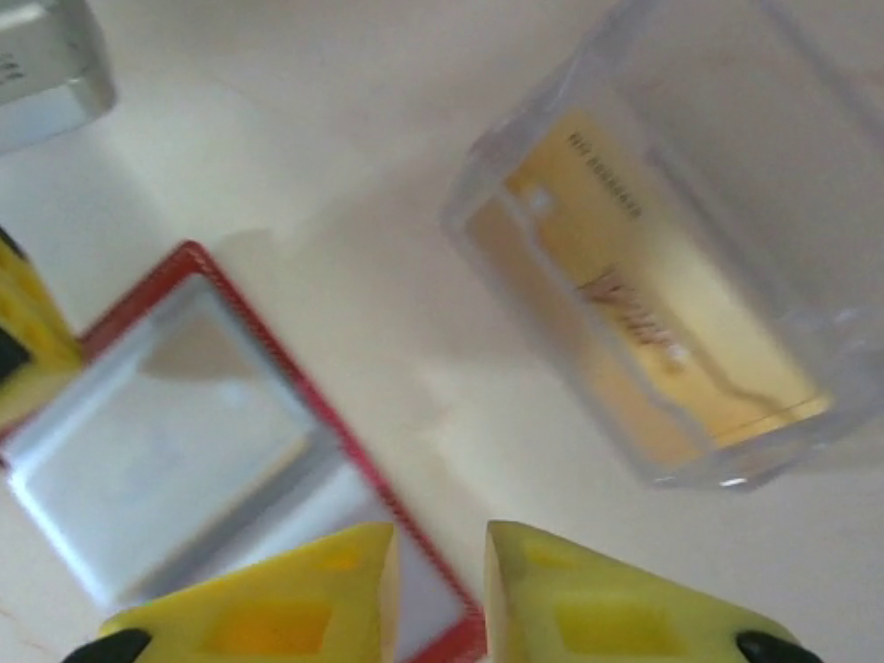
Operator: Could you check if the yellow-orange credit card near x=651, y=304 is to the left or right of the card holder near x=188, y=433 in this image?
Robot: Right.
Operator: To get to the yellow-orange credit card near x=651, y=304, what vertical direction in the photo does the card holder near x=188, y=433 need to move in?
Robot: Up.
